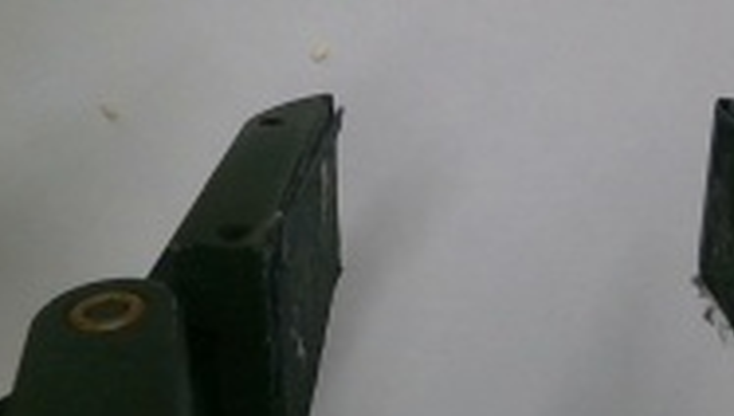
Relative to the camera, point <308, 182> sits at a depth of 9 centimeters.
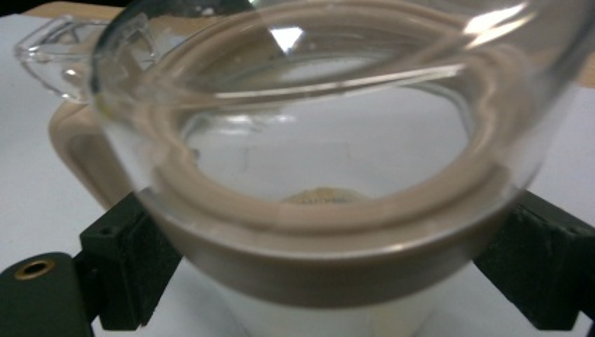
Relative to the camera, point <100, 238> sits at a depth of 6 centimeters.
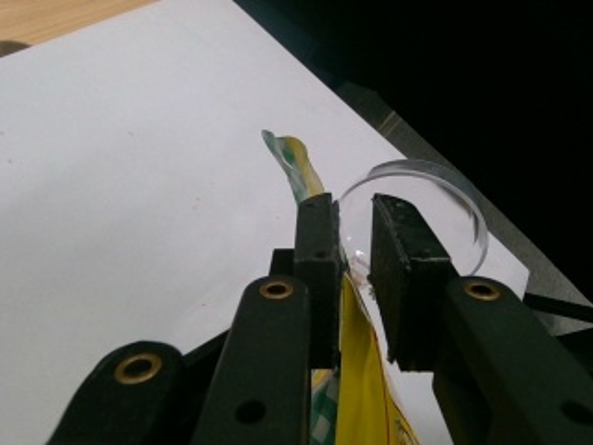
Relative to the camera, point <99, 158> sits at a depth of 31 centimeters.
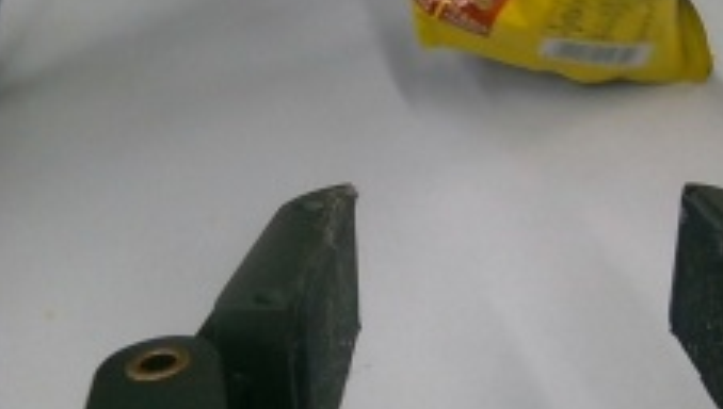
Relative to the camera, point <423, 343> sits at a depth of 19 centimeters.
